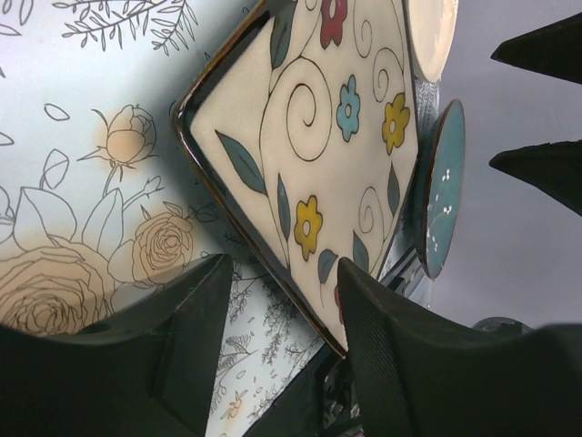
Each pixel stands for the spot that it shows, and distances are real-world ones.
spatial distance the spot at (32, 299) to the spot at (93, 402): 2 in.
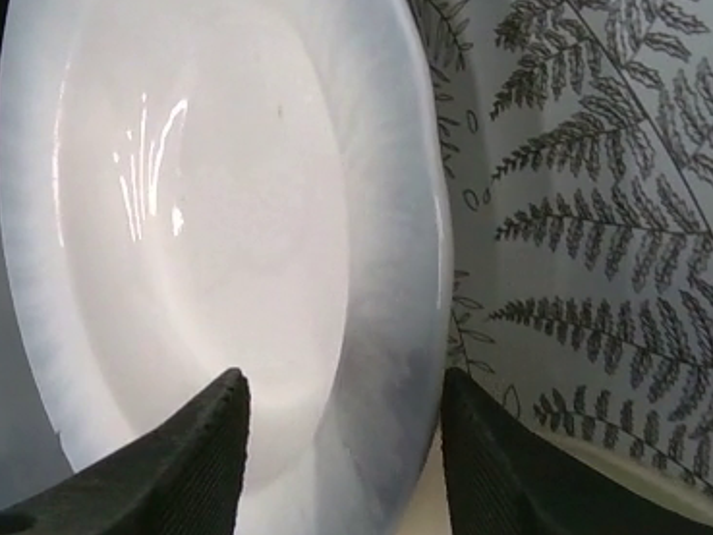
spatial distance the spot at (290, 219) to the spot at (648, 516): 5 in.
